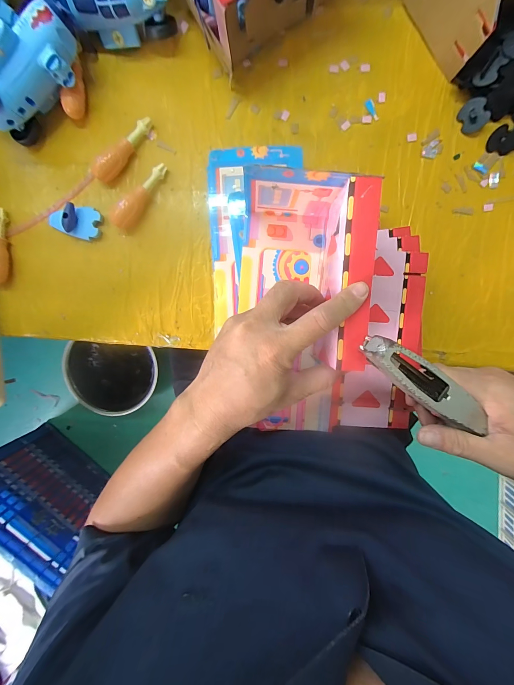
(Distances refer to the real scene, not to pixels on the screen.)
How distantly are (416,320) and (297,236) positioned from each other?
163mm

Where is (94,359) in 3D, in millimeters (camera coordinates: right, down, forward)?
(-623, 66, 1058)

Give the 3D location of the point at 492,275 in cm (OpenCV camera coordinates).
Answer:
(30.0, -8.5, 35.2)

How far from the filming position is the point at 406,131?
341mm

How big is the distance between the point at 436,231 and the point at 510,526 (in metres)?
1.331

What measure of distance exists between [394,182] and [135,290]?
1.185 feet

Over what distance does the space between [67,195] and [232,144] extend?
0.738ft

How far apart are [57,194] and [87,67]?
0.157m

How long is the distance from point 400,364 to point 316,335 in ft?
0.250

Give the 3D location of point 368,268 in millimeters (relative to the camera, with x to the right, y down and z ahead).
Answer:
(88, -59, 219)

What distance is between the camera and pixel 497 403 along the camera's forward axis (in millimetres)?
212

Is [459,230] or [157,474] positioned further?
[459,230]

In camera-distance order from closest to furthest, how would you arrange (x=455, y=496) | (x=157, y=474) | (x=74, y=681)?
(x=74, y=681)
(x=157, y=474)
(x=455, y=496)

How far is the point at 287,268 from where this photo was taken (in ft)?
0.993

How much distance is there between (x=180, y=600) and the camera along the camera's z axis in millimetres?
193

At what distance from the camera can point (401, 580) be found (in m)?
0.188

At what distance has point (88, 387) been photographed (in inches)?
41.08

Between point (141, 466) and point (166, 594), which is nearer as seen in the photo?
point (166, 594)

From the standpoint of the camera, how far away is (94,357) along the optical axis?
3.468ft

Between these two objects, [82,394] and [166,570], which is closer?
[166,570]

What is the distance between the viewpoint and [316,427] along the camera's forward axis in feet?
1.074

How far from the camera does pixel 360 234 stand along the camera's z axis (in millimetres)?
215

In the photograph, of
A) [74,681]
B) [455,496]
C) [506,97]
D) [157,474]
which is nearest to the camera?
[74,681]
